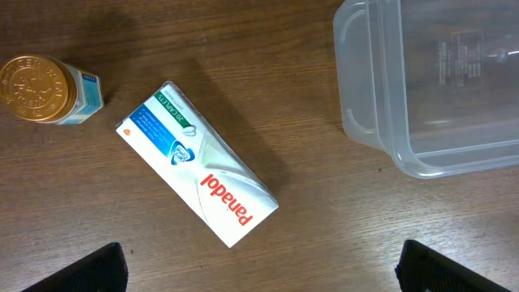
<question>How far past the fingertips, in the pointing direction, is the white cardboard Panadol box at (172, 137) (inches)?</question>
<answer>About 4.4 inches.</answer>
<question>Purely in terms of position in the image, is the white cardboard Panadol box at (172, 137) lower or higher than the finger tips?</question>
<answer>Higher.</answer>
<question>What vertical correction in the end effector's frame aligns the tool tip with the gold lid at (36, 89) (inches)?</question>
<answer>Up 1.4 inches.</answer>
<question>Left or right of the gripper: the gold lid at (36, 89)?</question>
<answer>Left.</answer>
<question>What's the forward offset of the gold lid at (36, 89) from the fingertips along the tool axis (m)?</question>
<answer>About 0.094 metres.</answer>
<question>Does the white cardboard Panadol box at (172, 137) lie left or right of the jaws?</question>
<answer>Left.</answer>
